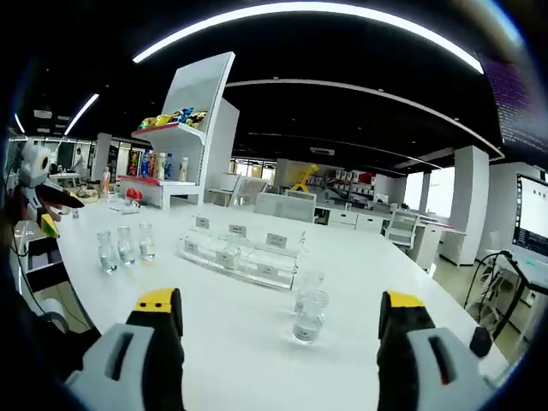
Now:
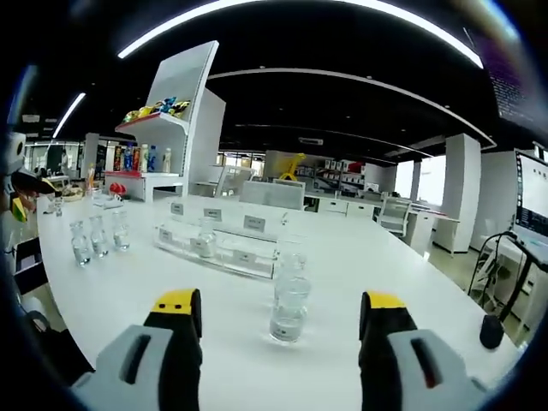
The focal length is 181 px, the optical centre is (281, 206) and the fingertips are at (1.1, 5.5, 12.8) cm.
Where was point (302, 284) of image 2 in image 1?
[323, 296]
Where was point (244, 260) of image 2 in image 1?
[267, 273]
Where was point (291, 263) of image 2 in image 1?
[312, 278]
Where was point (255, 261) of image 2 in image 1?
[277, 274]
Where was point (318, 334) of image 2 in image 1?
[332, 336]
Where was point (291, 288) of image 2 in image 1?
[314, 299]
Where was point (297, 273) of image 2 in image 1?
[317, 286]
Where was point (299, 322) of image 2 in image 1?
[316, 326]
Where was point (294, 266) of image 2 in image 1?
[315, 281]
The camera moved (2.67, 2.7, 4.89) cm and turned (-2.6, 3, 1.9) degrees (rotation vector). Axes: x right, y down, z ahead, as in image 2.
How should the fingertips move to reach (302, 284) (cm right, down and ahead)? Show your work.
In image 1: (323, 296)
Lens distortion: too large to triangulate
Estimated depth ≈ 19.4 cm
Right of the camera ≈ 2.4 cm
Down from the camera ≈ 9.0 cm
Offset = (right, down, depth) - fingertips = (2.4, 9.0, 19.4) - (1.1, 5.5, 12.8) = (1.3, 3.5, 6.6) cm
Between the fingers? no
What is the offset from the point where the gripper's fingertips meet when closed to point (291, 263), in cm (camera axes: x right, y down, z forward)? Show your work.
In image 1: (312, 278)
Lens distortion: too large to triangulate
Estimated depth ≈ 25.0 cm
Right of the camera ≈ 1.4 cm
Down from the camera ≈ 8.1 cm
Offset = (right, down, depth) - fingertips = (1.4, 8.1, 25.0) - (1.1, 5.5, 12.8) = (0.3, 2.6, 12.2) cm
Between the fingers? no
